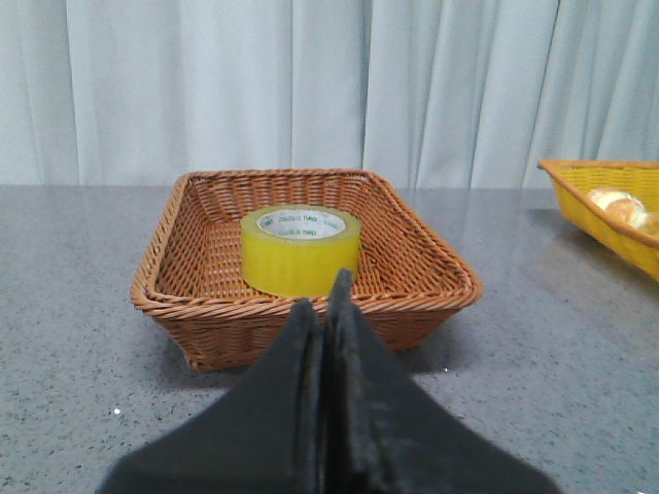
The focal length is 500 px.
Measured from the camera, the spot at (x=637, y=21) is 0.787 metres away.
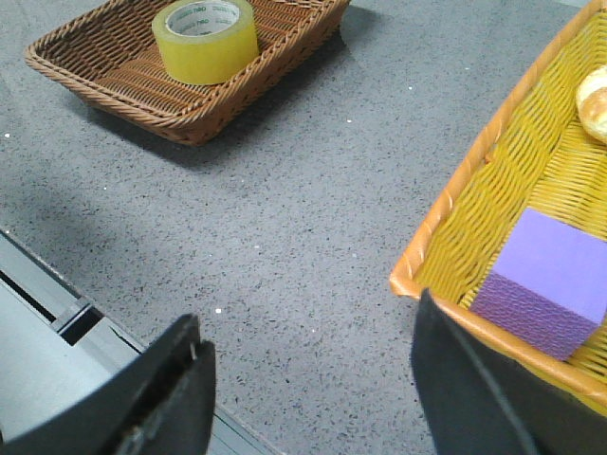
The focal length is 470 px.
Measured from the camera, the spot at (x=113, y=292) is 0.367 metres away.
